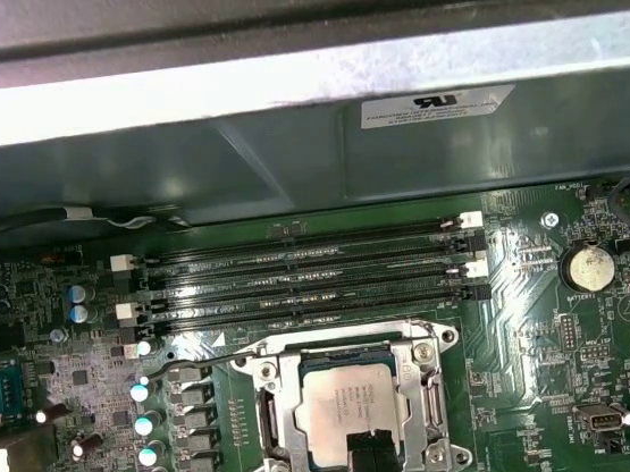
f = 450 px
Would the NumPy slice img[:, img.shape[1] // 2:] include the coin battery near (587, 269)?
yes
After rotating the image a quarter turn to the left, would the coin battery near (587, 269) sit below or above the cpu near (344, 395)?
above
